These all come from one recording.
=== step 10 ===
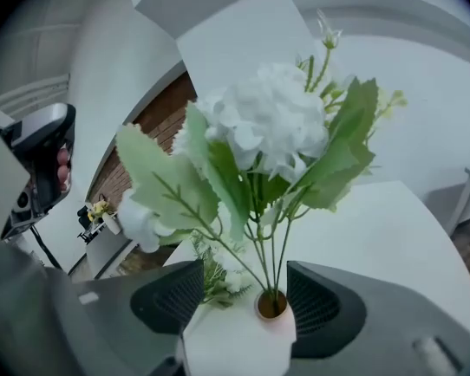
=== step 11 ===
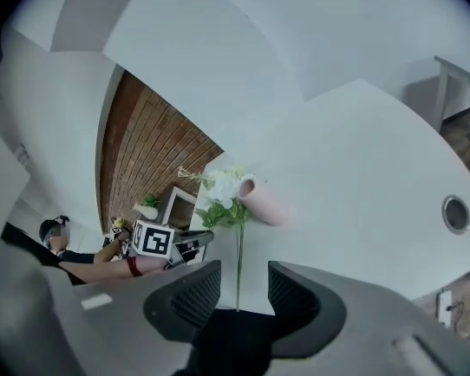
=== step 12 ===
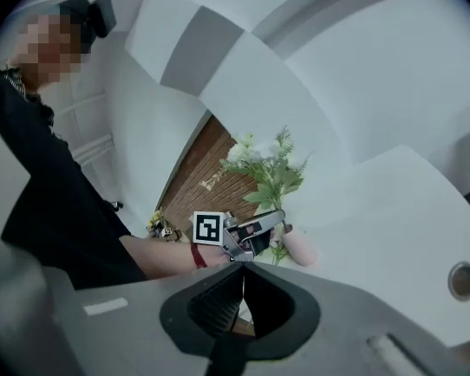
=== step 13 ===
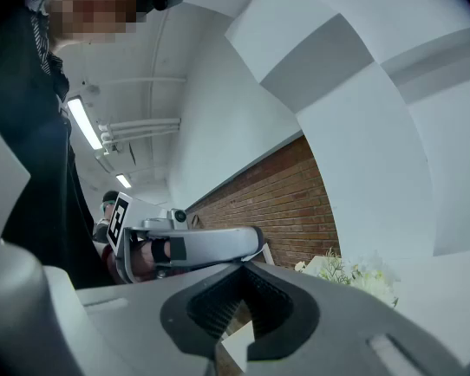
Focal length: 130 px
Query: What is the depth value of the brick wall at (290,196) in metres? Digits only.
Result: 0.816
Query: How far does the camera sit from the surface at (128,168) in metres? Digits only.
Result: 3.379
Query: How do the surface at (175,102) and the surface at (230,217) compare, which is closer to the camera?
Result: surface at (230,217)
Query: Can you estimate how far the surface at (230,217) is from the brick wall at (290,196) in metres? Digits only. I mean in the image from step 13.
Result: 0.928
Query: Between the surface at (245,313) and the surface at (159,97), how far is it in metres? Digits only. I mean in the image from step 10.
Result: 1.041
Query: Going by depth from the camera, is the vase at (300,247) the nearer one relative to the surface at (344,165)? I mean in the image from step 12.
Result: Yes
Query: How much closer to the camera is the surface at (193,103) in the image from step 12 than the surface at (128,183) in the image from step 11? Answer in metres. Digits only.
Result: 0.480
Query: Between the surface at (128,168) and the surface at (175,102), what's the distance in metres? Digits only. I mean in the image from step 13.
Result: 2.626
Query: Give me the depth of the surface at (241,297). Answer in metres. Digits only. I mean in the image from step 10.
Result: 0.210
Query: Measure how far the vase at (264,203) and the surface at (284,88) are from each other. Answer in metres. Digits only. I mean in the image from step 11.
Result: 0.449
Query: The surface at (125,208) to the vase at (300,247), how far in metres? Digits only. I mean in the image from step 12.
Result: 6.022
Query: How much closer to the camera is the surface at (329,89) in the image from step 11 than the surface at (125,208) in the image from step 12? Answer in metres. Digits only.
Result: 3.959
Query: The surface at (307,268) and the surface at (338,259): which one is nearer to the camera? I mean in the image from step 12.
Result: surface at (338,259)
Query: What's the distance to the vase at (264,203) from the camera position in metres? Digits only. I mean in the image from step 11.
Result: 0.211
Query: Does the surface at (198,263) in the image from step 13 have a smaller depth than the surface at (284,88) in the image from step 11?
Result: Yes
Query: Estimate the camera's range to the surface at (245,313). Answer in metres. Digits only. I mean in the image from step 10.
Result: 0.178
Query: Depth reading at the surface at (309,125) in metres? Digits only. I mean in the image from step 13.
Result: 0.455
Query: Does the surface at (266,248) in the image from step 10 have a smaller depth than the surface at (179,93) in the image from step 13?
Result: Yes
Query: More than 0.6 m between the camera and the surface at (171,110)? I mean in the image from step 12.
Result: Yes
